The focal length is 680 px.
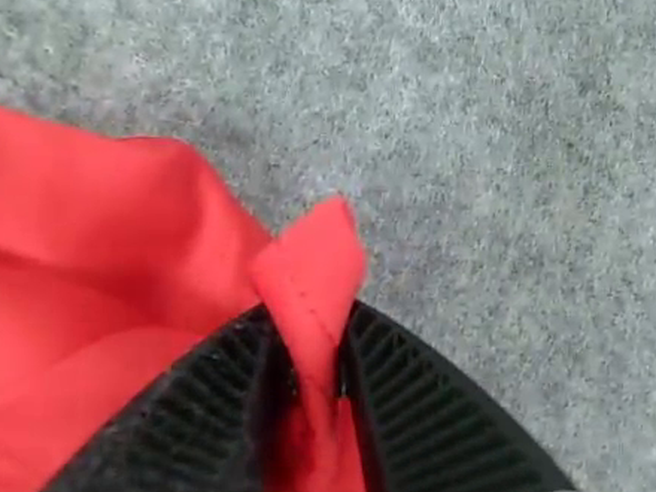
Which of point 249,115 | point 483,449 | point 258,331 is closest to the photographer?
point 483,449

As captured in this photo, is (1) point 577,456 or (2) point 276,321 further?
(1) point 577,456

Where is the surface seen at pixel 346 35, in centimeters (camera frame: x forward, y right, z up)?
(16.7, 0.5, 5.3)

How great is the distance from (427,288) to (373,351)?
0.058 m

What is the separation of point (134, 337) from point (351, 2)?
0.313ft

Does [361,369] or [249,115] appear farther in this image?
[249,115]

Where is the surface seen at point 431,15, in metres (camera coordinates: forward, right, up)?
(0.174, 0.027, 0.060)

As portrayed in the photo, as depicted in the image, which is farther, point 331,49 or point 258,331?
point 331,49

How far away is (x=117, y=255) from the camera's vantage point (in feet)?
0.463

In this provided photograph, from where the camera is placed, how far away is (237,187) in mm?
160

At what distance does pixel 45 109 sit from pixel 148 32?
2.8cm

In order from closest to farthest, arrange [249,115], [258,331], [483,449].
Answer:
[483,449] → [258,331] → [249,115]

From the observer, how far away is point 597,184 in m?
0.190

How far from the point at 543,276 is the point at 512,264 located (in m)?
0.010

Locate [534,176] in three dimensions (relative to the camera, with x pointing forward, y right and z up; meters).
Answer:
(0.184, 0.057, 0.019)

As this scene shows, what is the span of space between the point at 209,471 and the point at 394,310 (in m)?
0.088

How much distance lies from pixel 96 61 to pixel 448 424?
0.357 ft

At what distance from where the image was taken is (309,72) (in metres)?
0.165

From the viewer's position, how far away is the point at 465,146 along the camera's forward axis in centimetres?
17.7

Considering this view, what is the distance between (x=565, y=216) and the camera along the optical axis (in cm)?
18.7

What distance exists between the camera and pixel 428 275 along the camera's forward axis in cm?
17.5

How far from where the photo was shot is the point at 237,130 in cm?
16.0

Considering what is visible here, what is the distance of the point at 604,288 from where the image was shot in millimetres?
191
